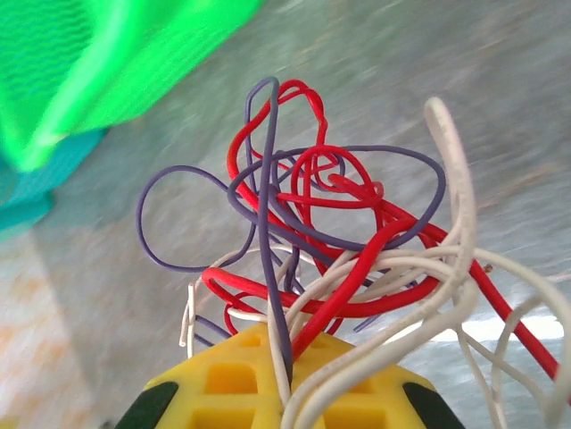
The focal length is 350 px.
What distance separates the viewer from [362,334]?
203mm

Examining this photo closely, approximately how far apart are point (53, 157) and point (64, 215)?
0.784 feet

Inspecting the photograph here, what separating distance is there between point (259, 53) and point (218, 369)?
18.4 centimetres

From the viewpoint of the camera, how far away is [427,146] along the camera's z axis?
6.12 inches

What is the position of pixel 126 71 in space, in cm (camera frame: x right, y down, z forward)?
(-8.2, -7.1, 17.4)

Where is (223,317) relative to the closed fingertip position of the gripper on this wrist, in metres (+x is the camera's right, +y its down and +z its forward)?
(-0.056, 0.054, 0.200)

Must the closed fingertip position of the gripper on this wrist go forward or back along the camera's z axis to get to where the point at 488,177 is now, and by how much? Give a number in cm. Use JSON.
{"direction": "forward", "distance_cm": 4.9}

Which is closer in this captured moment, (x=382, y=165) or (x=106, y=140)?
(x=382, y=165)

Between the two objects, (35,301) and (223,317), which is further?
(35,301)

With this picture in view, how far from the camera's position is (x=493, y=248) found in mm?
147

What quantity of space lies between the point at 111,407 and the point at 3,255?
0.364 meters

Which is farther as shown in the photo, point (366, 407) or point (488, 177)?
point (488, 177)

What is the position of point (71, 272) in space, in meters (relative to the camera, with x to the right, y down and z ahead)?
(-0.353, 0.098, 0.562)

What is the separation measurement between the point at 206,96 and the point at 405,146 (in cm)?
14.8

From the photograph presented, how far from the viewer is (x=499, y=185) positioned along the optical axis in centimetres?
14.1

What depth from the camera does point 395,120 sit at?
162 millimetres

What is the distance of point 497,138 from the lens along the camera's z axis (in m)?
0.137

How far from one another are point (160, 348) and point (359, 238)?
12.40 inches

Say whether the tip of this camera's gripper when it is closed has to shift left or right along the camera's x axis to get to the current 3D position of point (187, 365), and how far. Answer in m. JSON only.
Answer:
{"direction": "left", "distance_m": 0.021}

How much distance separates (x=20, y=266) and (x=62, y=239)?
0.735 ft

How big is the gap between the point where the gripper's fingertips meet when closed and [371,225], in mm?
104

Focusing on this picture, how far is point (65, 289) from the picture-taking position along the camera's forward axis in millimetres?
612

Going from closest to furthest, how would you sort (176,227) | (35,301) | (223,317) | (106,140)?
(223,317), (176,227), (106,140), (35,301)

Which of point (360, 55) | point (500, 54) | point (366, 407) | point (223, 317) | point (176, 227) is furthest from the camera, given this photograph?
point (176, 227)

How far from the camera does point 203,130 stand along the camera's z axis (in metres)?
0.255

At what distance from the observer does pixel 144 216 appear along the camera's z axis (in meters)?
0.347

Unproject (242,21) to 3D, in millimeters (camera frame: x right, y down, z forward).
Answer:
(-26, -106, 192)
